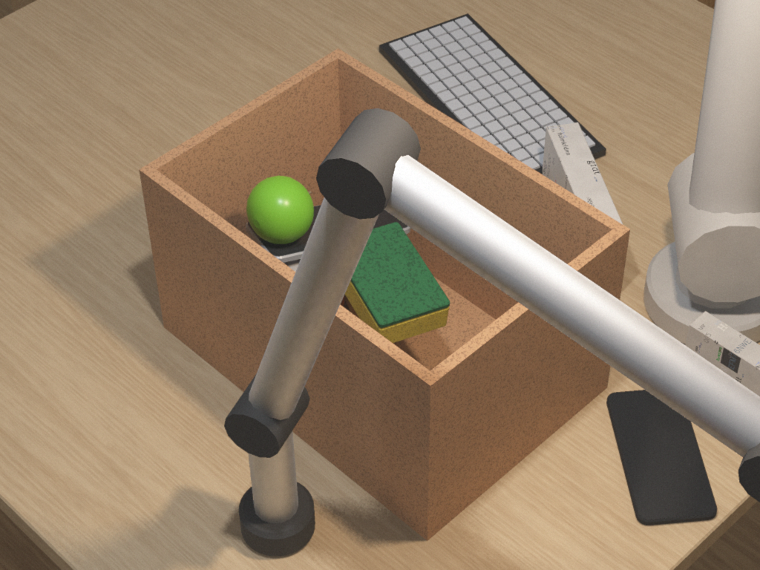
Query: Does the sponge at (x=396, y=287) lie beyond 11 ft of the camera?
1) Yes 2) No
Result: 2
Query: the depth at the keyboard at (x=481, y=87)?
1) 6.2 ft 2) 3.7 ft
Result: 1
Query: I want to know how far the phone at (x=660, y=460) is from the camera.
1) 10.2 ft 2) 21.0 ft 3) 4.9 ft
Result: 3
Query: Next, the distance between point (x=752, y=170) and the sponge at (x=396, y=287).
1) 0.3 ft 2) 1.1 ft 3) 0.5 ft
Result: 2
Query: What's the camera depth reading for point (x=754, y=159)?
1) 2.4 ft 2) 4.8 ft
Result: 2
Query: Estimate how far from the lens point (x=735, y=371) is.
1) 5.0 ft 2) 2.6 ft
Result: 1
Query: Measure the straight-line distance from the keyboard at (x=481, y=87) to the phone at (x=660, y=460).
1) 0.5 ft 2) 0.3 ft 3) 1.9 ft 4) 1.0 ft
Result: 3
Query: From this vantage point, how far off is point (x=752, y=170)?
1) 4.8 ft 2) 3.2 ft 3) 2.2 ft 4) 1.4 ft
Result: 1
